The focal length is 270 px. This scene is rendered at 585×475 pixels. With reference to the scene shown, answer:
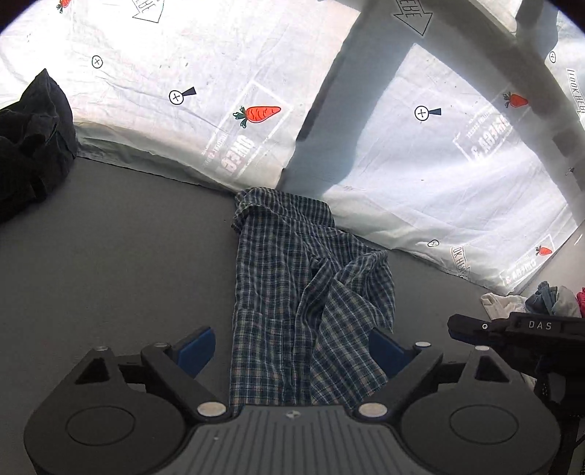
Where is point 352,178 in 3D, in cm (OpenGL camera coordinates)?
(10.5, 15.2, -44.8)

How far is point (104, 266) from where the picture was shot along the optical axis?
0.812ft

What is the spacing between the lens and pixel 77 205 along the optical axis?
285mm

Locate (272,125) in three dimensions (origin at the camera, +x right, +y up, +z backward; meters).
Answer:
(-0.028, 0.218, -0.384)

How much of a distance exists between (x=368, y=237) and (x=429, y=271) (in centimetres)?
16.7

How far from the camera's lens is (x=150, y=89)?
0.329 meters

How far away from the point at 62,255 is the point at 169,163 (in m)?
0.245

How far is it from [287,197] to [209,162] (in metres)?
0.147

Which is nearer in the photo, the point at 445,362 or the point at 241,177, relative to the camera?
the point at 445,362

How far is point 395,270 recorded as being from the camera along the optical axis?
0.480 meters

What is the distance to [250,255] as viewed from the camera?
12.64 inches

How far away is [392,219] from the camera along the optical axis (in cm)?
51.8

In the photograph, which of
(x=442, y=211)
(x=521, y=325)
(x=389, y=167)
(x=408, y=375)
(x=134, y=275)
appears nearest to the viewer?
(x=408, y=375)

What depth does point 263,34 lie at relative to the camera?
28.0 centimetres

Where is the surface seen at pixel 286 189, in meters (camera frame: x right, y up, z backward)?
(-0.008, 0.132, -0.458)

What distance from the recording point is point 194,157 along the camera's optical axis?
0.420 m

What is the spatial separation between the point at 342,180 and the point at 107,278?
385mm

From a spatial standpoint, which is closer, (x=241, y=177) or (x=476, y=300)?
(x=241, y=177)

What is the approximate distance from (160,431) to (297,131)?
423mm

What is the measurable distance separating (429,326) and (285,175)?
34.4 cm

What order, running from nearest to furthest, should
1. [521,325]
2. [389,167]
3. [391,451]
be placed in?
1. [391,451]
2. [521,325]
3. [389,167]

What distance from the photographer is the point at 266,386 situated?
20.8 centimetres

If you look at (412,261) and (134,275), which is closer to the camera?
(134,275)
